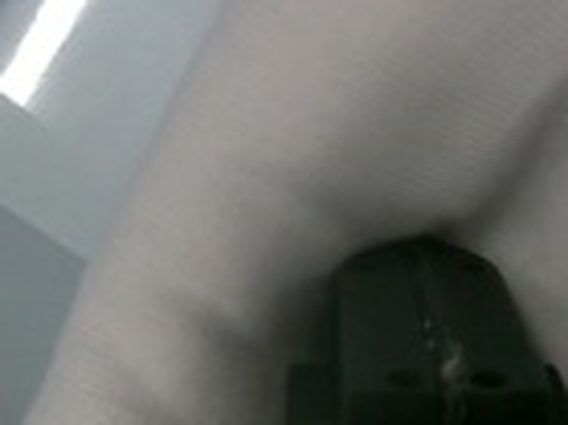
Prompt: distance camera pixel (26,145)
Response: Roughly 16.3 cm

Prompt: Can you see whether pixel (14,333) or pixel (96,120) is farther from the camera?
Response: Pixel (96,120)

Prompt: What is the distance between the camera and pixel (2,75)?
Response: Roughly 16.0 cm

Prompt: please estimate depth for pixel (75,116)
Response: Roughly 16.2 cm

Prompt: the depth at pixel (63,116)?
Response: Roughly 16.2 cm

